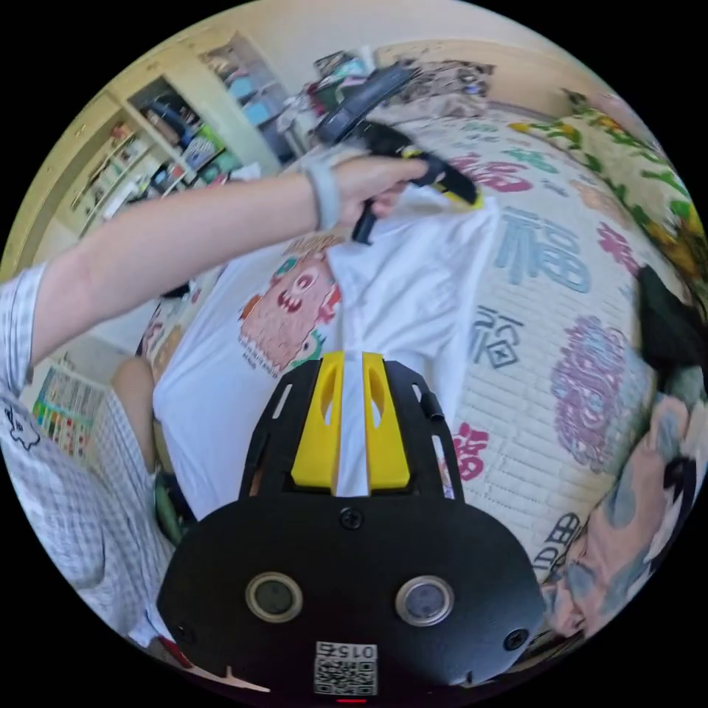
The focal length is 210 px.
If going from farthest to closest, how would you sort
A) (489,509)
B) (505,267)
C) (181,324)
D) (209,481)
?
(181,324), (209,481), (505,267), (489,509)

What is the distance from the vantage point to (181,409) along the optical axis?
0.339 m

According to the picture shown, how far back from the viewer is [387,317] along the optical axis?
0.235 metres

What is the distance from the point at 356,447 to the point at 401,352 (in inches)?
4.30

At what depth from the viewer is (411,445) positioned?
6.8 cm

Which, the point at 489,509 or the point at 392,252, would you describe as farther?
the point at 392,252

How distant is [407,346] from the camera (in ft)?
0.707

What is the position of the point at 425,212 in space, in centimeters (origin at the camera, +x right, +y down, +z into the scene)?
(10.8, -22.8, 26.5)

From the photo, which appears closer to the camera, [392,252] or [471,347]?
[471,347]

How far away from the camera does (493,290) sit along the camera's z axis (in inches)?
7.80

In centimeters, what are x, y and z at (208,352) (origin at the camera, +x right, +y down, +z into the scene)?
(-29.2, -1.3, 34.9)

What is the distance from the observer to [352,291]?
0.264 metres

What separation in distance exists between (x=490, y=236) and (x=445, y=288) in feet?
0.371

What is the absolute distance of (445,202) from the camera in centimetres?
25.8

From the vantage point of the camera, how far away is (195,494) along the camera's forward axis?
0.820 ft

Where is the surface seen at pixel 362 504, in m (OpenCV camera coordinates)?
(0.002, 0.039, 0.048)

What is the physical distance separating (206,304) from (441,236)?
0.524 metres

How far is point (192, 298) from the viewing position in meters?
0.491

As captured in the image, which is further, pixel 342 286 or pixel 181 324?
pixel 181 324

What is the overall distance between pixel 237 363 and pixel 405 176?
1.119 feet

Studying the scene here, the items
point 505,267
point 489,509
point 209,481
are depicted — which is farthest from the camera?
point 209,481

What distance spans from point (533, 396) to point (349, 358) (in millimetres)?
198

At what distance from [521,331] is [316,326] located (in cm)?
24.2
